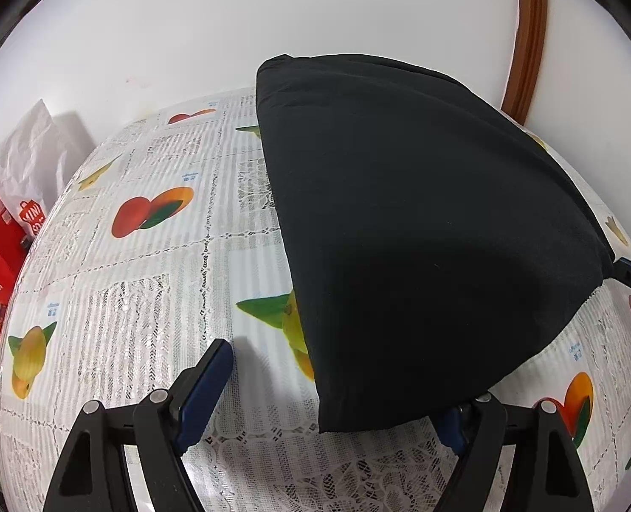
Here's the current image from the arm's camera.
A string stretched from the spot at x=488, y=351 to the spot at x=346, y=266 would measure sixty-seven millimetres.
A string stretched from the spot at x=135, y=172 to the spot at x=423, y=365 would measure three hundred nine millimetres.
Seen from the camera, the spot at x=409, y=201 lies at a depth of one hundred eighteen millimetres.
